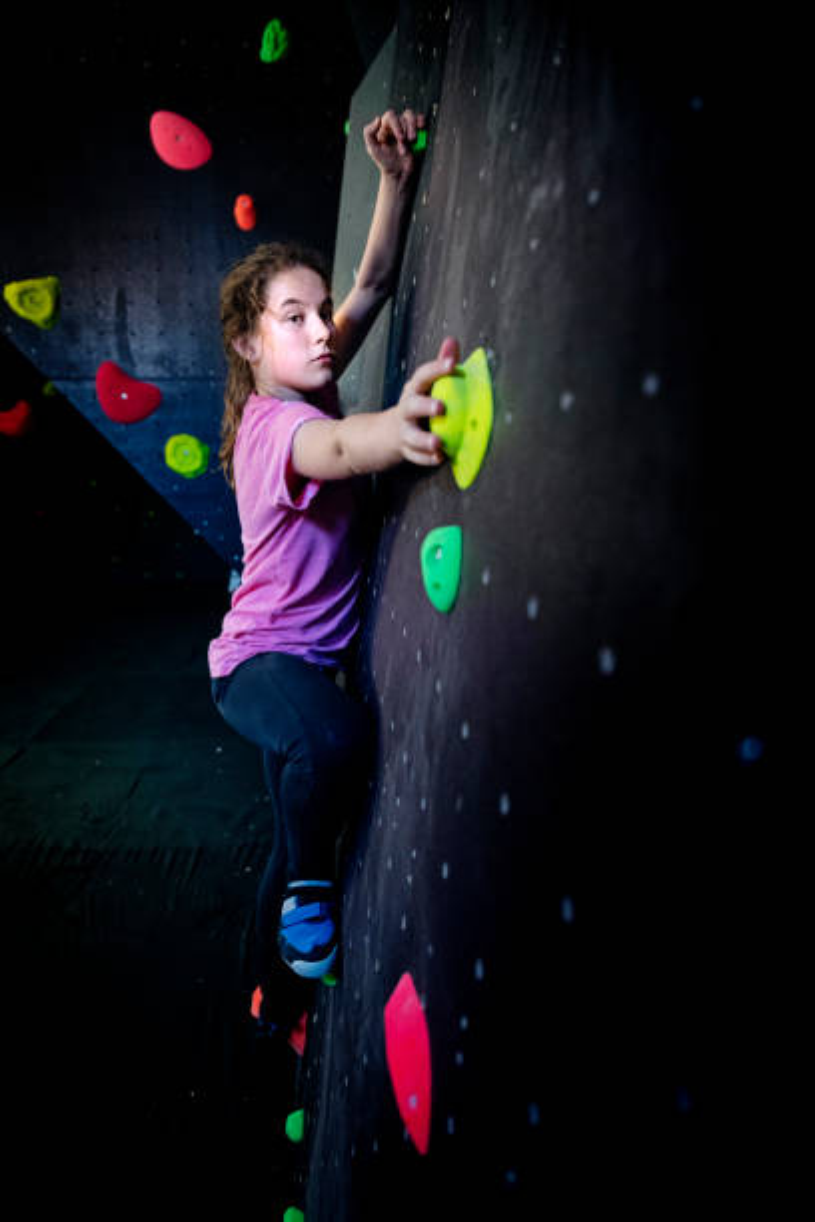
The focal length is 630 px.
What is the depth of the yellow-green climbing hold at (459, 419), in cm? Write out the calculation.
Opposite edges: (469, 355), (465, 490)
True size ≈ 11.6 cm
Size in the image = √((469 - 465)² + (490 - 355)²) = 135 px
Distance from the camera = focal length × true size / size in the image = 630 × 11.6 / 135 = 54.1 cm
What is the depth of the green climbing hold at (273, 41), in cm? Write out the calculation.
Opposite edges: (278, 18), (270, 64)
True size ≈ 20.4 cm
Size in the image = √((278 - 270)² + (64 - 18)²) = 47 px
Distance from the camera = focal length × true size / size in the image = 630 × 20.4 / 47 = 273.4 cm
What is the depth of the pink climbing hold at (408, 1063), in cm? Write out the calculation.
Opposite edges: (406, 973), (421, 1155)
True size ≈ 16.4 cm
Size in the image = √((421 - 406)² + (1155 - 973)²) = 183 px
Distance from the camera = focal length × true size / size in the image = 630 × 16.4 / 183 = 56.5 cm
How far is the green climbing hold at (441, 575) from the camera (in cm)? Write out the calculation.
Opposite edges: (444, 525), (441, 612)
True size ≈ 8.0 cm
Size in the image = √((444 - 441)² + (612 - 525)²) = 87 px
Distance from the camera = focal length × true size / size in the image = 630 × 8.0 / 87 = 57.9 cm
